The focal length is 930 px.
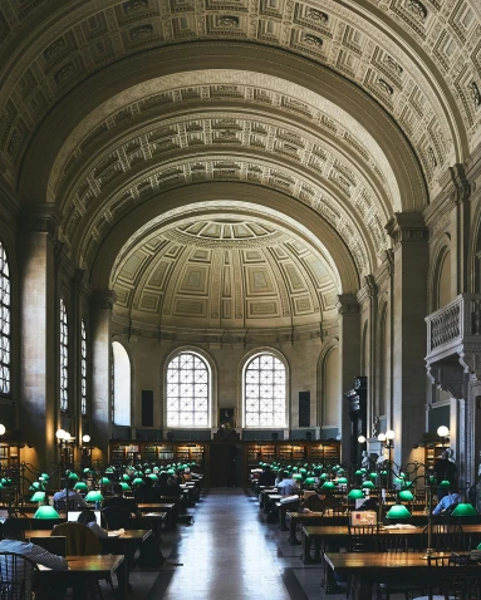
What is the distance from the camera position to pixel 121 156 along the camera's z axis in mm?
34135

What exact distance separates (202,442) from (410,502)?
28.8m

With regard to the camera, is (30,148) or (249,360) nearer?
(30,148)

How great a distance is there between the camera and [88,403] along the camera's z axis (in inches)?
1528

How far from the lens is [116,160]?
3416 cm

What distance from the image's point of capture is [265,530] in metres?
22.9

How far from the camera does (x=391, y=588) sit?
10.00 metres

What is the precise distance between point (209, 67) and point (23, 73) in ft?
21.5

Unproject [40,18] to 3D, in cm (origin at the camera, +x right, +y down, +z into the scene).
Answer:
(-503, -709, 2357)

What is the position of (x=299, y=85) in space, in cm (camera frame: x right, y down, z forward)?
(181, -655, 2872)

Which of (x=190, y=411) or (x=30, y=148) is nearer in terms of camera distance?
(x=30, y=148)

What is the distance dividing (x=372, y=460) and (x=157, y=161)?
13843 millimetres

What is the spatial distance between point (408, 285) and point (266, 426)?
2234 cm

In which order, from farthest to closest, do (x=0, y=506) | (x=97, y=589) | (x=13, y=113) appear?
(x=13, y=113), (x=0, y=506), (x=97, y=589)

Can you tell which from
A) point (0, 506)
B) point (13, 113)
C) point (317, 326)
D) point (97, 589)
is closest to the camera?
point (97, 589)

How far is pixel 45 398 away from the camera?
27.0 m

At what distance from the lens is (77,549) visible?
11492 millimetres

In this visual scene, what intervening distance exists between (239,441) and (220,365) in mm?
4526

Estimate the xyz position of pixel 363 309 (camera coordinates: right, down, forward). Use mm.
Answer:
(5116, 397, 38710)

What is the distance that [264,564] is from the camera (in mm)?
16314

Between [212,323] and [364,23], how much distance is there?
2674 centimetres

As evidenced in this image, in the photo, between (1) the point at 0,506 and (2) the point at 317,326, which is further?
(2) the point at 317,326

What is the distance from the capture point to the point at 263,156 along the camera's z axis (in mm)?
36221
